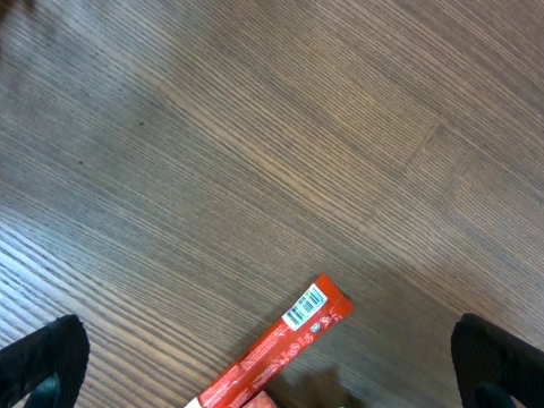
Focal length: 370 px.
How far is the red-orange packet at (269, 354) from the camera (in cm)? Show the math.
Real size ≈ 2.7 cm
Edge pixels: (256, 341), (282, 368)
Size in the image = sqrt((282 - 256)^2 + (368 - 341)^2) = 37 px
Distance = focal length * real size / size in the image = 370 * 2.7 / 37 = 27.0 cm
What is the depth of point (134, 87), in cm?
23.0
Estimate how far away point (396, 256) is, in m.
0.265
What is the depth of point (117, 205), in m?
0.239
